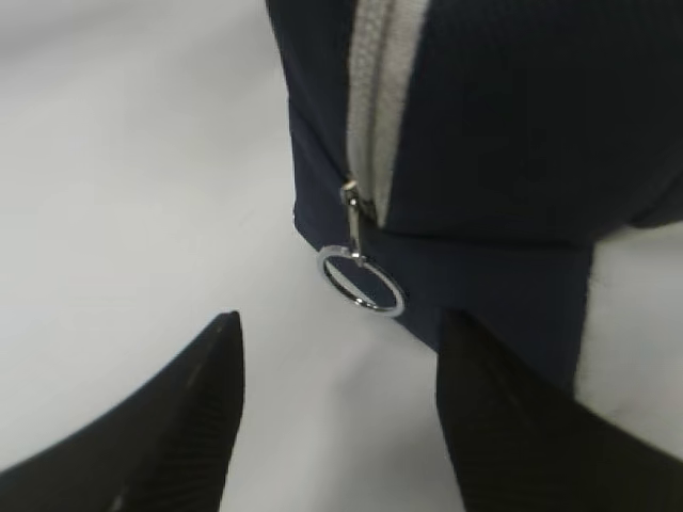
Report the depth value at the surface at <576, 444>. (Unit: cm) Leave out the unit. 6.9
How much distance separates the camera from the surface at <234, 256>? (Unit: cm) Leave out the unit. 26.4
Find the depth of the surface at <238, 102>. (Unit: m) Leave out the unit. 0.337
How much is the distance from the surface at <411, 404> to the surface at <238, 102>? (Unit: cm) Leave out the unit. 22.1
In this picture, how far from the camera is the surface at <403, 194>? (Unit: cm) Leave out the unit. 11.4
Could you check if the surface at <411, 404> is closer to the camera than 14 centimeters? No
